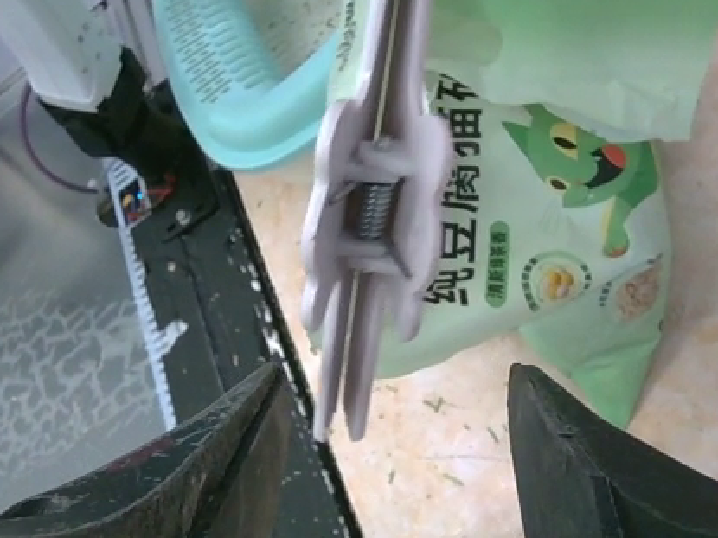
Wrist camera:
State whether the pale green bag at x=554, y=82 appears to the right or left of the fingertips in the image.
right
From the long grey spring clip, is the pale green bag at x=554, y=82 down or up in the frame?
up
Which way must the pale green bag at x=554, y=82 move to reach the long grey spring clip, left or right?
left
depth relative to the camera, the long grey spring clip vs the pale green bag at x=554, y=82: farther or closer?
closer
